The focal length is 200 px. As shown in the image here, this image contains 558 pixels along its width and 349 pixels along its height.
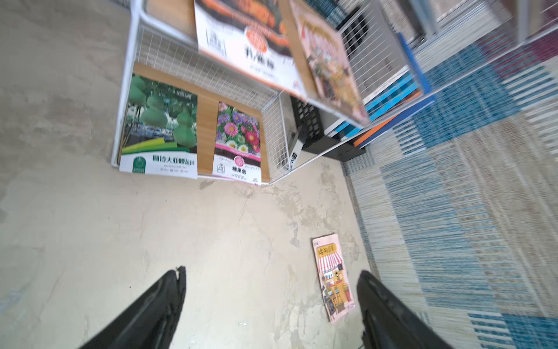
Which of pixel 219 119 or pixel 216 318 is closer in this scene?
pixel 216 318

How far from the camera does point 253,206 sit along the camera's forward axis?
0.422 m

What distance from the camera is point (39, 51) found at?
28.1 centimetres

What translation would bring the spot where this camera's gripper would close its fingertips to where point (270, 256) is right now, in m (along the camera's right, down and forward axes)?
(0.000, 0.118, 0.309)

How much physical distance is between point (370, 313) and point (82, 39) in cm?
50.2

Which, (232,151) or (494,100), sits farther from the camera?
(494,100)

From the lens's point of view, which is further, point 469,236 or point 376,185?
point 376,185

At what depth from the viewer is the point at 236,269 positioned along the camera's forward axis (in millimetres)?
351

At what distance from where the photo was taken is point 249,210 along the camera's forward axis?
0.411 m

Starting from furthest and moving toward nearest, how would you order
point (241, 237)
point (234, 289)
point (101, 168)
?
point (241, 237)
point (234, 289)
point (101, 168)

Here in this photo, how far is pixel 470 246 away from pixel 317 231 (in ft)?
1.275

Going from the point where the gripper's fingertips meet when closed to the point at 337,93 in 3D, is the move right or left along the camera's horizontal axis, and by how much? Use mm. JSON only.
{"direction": "right", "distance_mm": 83}

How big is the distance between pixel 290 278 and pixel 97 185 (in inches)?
14.77

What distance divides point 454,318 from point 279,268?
506 mm

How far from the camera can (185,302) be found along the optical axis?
287 millimetres

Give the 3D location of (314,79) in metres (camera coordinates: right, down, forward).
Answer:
(0.050, -0.094, 0.217)

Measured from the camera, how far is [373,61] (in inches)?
17.98

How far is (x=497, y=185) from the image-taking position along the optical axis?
0.470 metres

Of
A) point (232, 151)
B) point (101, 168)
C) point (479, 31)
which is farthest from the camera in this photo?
point (479, 31)

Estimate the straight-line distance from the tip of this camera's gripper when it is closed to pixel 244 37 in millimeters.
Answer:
164

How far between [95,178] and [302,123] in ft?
1.687

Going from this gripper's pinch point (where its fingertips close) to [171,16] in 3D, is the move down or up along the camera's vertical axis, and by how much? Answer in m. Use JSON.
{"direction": "up", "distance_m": 0.145}

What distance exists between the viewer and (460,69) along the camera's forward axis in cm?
55.0

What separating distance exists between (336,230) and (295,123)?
33.7 centimetres

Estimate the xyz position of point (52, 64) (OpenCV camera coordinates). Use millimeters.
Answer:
(-319, -145, 286)

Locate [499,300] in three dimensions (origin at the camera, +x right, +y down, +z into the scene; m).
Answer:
(0.536, 0.285, 0.454)

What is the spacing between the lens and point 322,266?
485 mm
